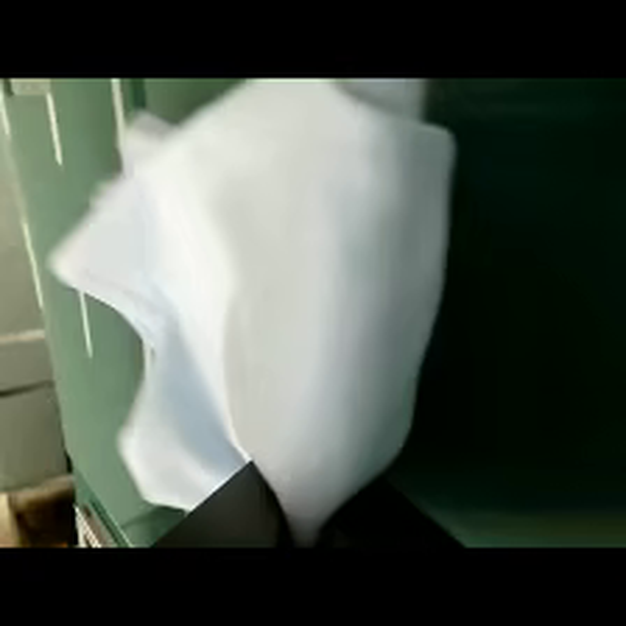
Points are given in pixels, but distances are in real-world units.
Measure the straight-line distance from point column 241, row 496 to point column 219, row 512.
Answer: About 0.009 m.
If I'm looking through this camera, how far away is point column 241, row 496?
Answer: About 0.130 m.
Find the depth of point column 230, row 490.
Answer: About 0.129 m.
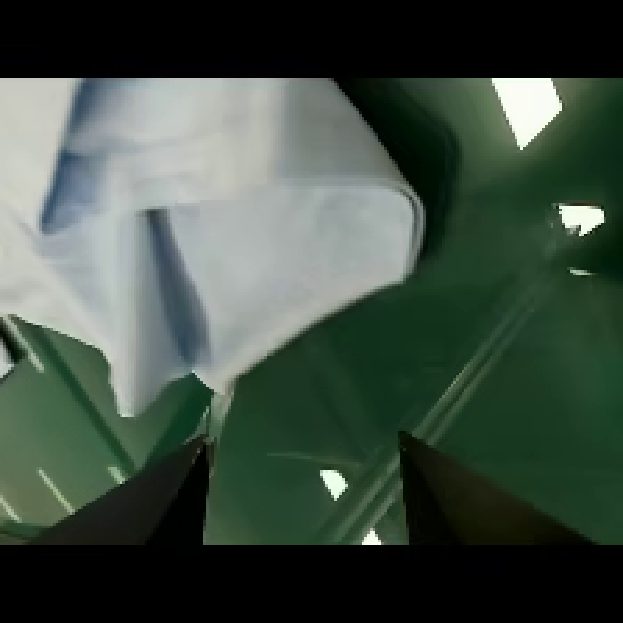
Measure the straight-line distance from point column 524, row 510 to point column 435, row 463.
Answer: About 0.027 m.
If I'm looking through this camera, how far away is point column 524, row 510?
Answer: About 0.117 m.
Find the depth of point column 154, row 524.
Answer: About 0.126 m.
